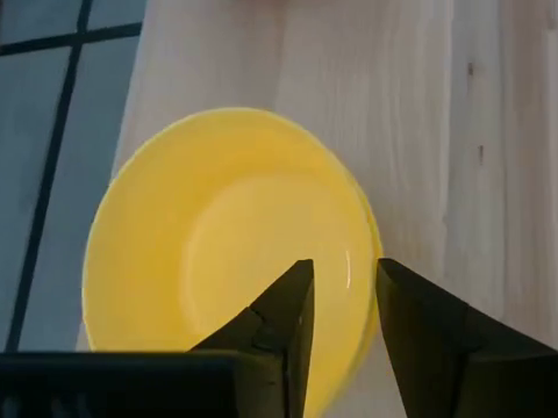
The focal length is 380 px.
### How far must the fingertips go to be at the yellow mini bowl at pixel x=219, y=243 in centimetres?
approx 8.1 cm

